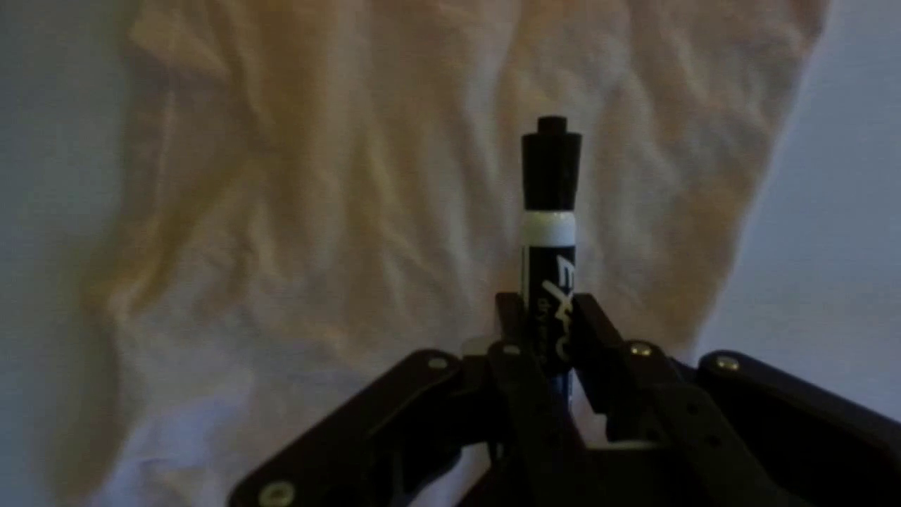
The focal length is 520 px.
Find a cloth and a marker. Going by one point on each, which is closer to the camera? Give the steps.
Cloth: at (333, 115), depth ≈ 23.1 cm
Marker: at (552, 146), depth ≈ 15.1 cm
Compare the depths: 15.1 < 23.1
Closer to the camera: marker
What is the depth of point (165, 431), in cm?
26.5
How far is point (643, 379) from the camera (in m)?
0.113
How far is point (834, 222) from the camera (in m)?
0.198
